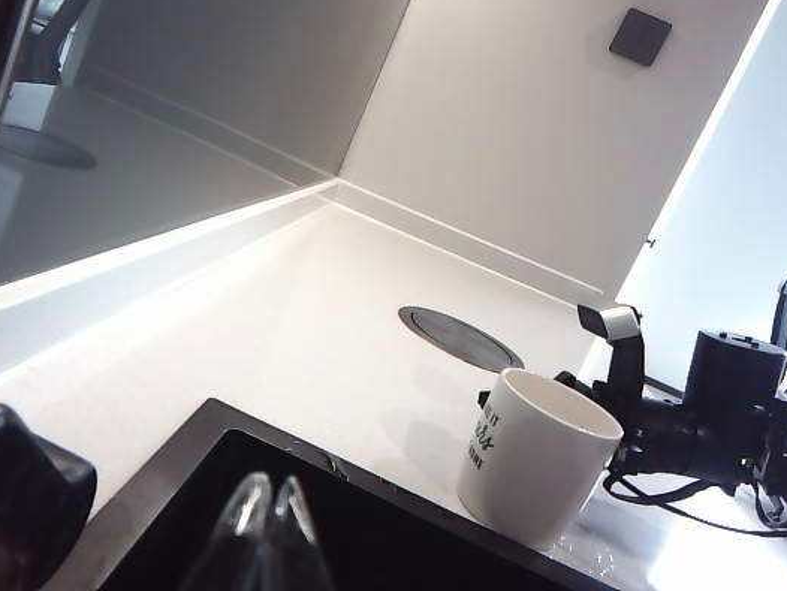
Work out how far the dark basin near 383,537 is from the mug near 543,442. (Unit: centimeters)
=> 11.9 cm
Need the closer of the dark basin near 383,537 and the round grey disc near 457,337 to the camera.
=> the dark basin
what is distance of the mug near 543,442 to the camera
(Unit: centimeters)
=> 43.5 cm
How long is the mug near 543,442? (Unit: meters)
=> 0.114 m
